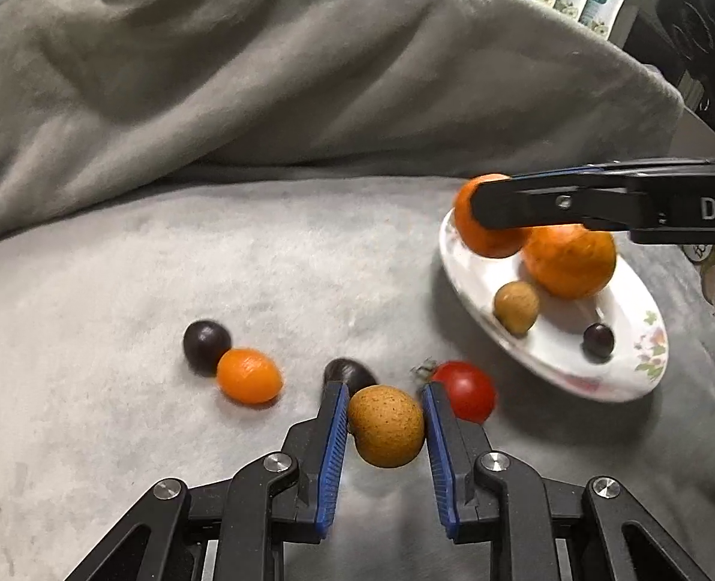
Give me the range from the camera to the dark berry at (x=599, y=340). Around 19.2 cm.
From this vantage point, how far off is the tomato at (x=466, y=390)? Estimated at 15.0 cm.
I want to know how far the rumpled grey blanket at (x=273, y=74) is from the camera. The depth is 21.1 cm.
